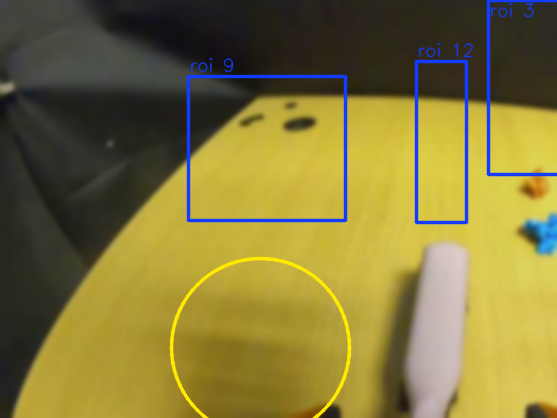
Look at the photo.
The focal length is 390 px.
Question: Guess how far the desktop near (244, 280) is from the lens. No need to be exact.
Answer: about 35 cm

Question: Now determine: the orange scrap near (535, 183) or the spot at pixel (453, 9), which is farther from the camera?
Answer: the spot at pixel (453, 9)

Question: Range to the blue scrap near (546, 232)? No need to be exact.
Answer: about 30 cm

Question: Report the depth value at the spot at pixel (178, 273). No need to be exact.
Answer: about 38 cm

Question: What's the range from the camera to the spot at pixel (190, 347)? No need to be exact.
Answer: about 30 cm

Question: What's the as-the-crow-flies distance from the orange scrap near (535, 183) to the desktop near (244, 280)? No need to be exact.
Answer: about 34 cm

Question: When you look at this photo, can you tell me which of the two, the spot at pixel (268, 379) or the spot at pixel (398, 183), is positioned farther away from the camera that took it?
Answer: the spot at pixel (398, 183)

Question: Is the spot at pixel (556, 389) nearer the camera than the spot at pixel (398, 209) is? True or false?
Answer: true

